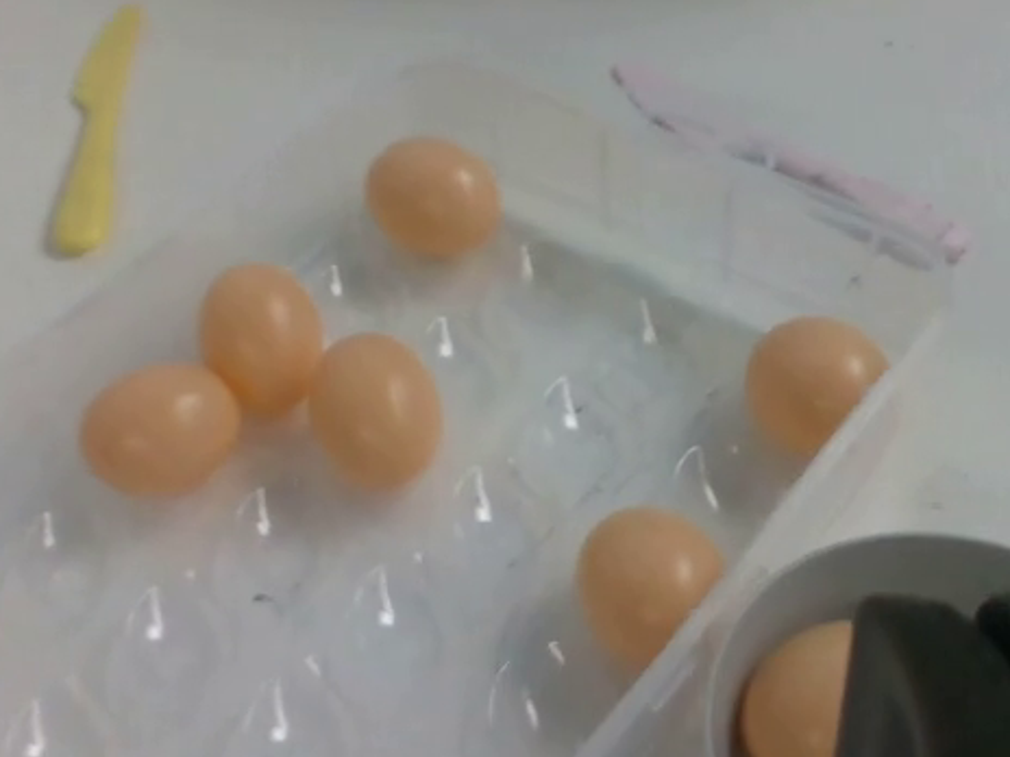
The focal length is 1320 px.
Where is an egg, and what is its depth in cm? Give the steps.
Position in the image: (159, 431)
Opposite edges: (81, 431), (236, 431)
Apparent span = 236 - 81 = 155 px
Physical span: about 4.9 cm
Depth = focal length * physical span / apparent span = 1320 * 4.9 / 155 = 41.7 cm
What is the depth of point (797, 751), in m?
0.33
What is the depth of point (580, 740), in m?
0.38
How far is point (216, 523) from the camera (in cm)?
44.6
